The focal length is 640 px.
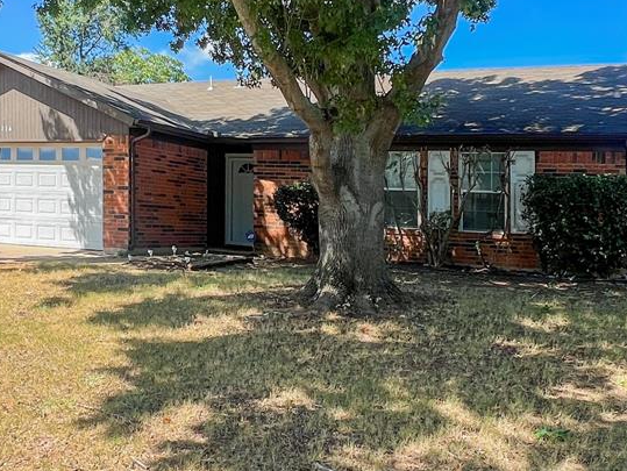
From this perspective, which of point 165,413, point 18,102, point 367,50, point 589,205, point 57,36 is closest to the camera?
point 165,413

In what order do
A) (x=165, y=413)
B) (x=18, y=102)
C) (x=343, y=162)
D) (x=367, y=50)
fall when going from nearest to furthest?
(x=165, y=413)
(x=367, y=50)
(x=343, y=162)
(x=18, y=102)

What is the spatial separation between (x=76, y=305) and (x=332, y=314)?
9.68 ft

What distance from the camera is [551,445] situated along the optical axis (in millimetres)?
4198

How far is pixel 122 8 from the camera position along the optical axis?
9634 mm

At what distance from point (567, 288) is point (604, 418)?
5.08 meters

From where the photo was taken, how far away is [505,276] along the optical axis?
1069 cm

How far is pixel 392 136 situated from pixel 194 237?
7434mm

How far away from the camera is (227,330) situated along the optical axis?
646cm

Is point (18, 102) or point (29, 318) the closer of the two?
point (29, 318)

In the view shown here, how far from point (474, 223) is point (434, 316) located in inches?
198

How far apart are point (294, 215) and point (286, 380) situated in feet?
22.6

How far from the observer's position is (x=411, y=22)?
23.0ft

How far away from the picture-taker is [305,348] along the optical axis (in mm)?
5979

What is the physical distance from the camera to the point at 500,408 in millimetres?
4746

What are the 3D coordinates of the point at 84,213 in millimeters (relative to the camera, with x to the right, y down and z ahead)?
(-4627, -453, 12610)

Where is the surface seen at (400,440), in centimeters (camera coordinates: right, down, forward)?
(53, 125, 421)

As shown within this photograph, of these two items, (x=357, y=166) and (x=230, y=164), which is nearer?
(x=357, y=166)

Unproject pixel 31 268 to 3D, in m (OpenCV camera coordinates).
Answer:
(-4.47, 0.51, 9.96)

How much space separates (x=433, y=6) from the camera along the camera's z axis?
746 cm

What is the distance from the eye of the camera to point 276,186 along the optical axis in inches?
504

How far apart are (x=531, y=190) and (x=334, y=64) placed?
202 inches
